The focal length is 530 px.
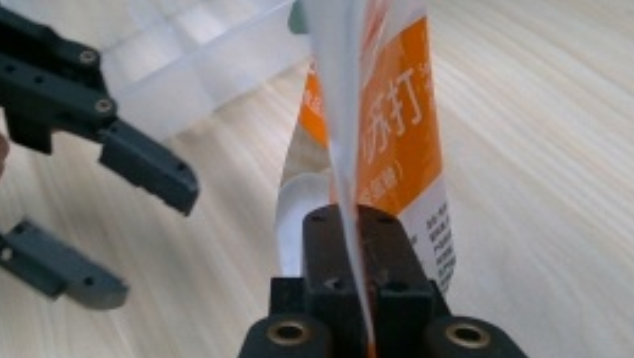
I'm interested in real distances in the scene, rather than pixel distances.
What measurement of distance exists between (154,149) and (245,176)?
10.3 cm

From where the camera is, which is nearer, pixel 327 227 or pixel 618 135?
pixel 327 227

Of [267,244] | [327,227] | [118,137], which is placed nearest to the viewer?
[327,227]

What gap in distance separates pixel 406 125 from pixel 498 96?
0.203 meters

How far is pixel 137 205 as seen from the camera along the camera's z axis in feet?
0.953

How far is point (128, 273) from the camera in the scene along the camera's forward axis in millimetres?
262

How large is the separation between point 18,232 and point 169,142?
162 millimetres

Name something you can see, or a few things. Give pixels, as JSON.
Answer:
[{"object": "snack bag", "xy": [388, 122]}]

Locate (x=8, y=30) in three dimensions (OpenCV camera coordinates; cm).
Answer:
(-11.3, -5.5, 19.2)

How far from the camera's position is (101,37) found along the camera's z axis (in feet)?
1.262

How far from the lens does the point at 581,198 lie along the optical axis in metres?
0.248

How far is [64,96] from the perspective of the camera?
18.8 centimetres

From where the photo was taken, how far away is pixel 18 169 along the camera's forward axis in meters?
0.326

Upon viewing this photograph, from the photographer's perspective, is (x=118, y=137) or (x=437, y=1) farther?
(x=437, y=1)

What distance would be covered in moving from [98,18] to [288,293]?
0.352m

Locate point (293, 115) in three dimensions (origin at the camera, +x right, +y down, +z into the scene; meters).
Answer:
(-0.014, -0.037, 0.316)

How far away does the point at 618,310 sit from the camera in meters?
0.213

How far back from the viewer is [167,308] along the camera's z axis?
24.7 centimetres
